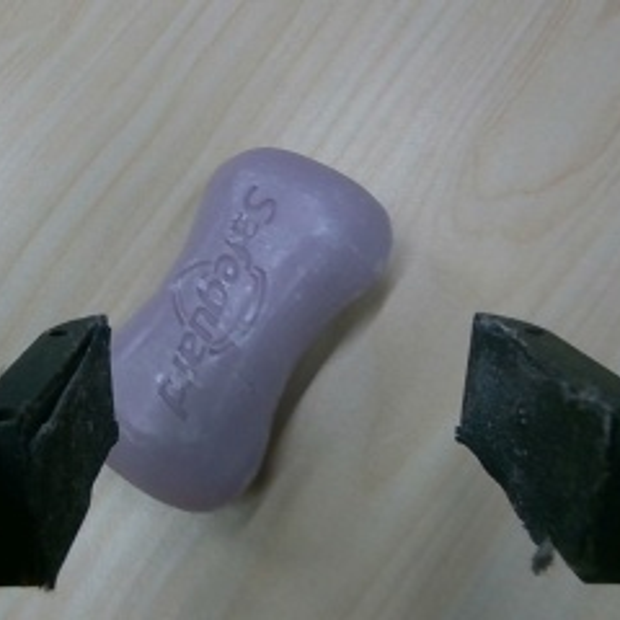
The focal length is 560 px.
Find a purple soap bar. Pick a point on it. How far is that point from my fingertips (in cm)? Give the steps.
Where the fingertips would meet: at (293, 347), depth ~ 11.4 cm
Purple soap bar: at (254, 331), depth ~ 13.1 cm
Forward = object depth - fingertip depth = 13.1 - 11.4 = 1.7 cm
Right of the fingertips ~ -0.8 cm
Down from the fingertips ~ -0.2 cm
Straight-line distance = sqrt(forward**2 + right**2 + down**2) = sqrt(1.7**2 + (-0.8)**2 + (-0.2)**2) = 1.9 cm
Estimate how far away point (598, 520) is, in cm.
7.0
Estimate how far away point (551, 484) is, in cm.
7.8
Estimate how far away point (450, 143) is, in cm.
16.8
